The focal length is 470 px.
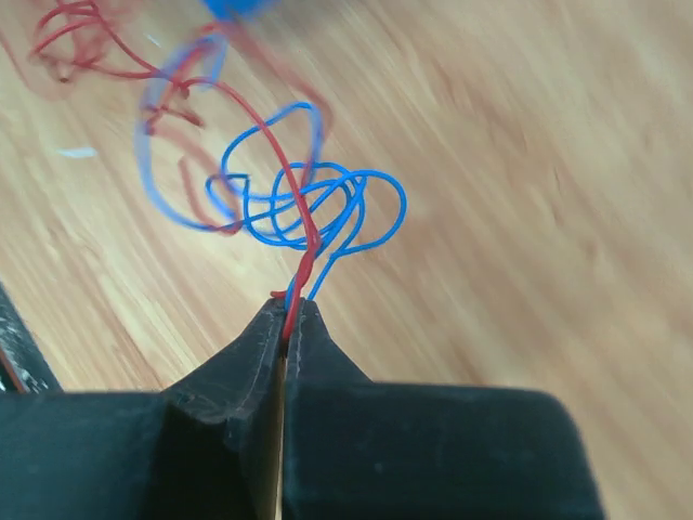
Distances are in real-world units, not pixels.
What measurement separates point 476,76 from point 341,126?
0.328ft

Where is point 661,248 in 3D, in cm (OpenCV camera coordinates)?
(20.3, -0.7, 31.9)

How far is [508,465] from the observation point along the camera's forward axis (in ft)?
0.10

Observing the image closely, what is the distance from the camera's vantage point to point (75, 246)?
1.116ft

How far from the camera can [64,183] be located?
1.128 ft

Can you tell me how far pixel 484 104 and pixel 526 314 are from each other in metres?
0.15

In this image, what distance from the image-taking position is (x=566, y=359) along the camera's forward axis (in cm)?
31.8

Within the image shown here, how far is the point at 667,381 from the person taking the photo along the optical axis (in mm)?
314

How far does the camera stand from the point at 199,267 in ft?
1.10

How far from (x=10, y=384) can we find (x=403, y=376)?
0.30 metres

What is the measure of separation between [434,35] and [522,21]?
60 mm

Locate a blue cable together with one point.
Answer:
(336, 256)

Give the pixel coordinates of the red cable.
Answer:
(270,141)

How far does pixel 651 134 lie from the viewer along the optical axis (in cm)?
32.4

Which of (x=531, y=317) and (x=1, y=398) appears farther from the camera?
(x=531, y=317)

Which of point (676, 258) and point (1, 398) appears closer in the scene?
point (1, 398)

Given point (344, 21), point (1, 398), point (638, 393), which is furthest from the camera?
point (344, 21)

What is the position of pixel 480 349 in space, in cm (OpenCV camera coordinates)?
(8.8, 6.0, 32.1)

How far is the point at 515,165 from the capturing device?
1.074 ft
